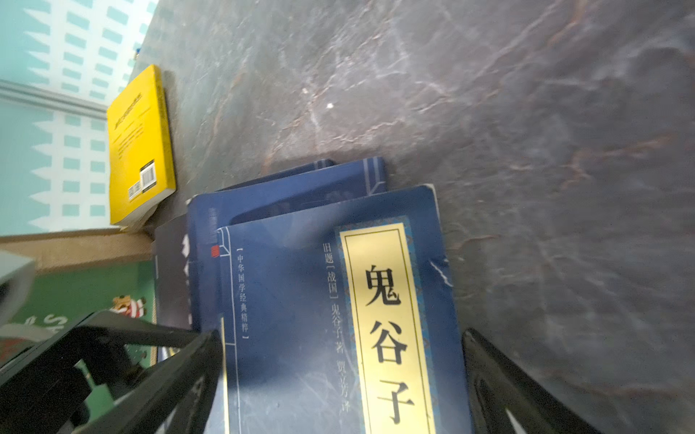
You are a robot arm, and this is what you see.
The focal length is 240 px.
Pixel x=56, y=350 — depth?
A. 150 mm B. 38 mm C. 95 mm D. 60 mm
A.
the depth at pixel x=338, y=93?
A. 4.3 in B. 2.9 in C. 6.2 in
C.
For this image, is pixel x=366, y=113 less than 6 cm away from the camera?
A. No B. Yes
A.
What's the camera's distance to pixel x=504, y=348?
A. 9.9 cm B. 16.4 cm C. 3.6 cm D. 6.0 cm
A.
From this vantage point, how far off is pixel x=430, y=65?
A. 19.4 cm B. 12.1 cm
B.
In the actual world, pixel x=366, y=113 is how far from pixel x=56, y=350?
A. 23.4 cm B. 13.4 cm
A.
